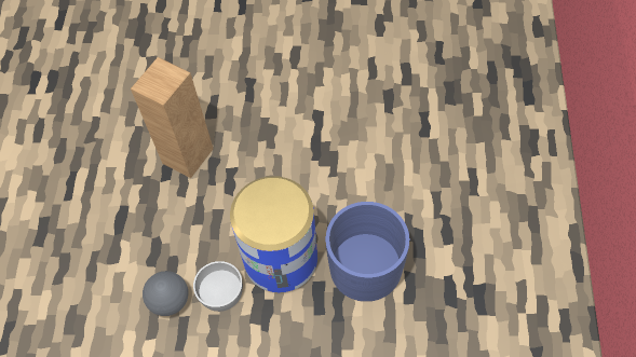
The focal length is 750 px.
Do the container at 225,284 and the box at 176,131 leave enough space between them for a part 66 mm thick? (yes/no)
Yes.

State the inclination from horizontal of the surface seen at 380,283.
Approximately 88°.

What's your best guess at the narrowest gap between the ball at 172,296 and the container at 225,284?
Approximately 5 mm.

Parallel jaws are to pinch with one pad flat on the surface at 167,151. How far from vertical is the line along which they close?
Approximately 90°.

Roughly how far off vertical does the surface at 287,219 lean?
Approximately 90°.

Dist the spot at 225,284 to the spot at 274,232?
Approximately 121 mm.

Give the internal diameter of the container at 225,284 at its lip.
Approximately 44 mm.

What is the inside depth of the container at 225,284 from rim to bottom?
Approximately 16 mm.

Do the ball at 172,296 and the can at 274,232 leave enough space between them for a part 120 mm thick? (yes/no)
No.

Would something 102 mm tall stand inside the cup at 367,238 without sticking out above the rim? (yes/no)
No.

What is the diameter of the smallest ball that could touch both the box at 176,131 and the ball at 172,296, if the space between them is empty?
Approximately 117 mm.

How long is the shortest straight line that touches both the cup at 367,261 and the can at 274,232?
Approximately 10 mm.

